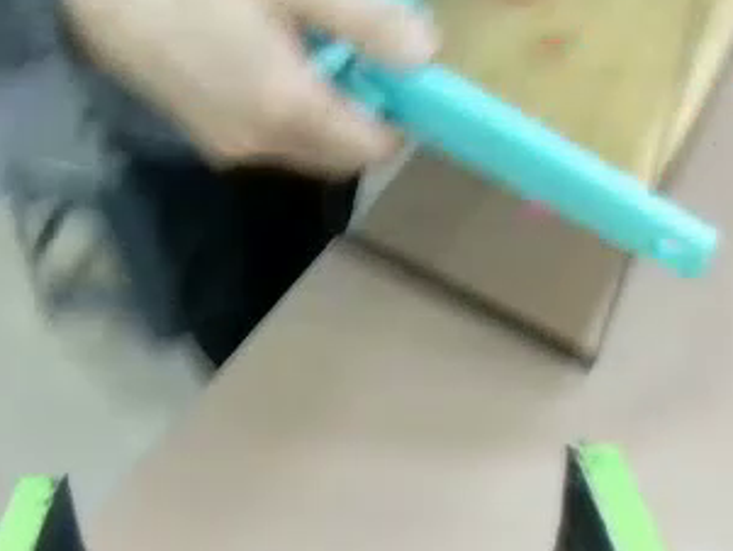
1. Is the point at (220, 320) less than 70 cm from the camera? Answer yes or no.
no
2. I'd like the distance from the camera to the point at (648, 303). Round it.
about 61 cm
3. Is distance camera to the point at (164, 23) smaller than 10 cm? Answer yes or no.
no
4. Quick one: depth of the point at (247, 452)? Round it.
about 55 cm
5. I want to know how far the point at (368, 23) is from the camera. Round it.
about 31 cm
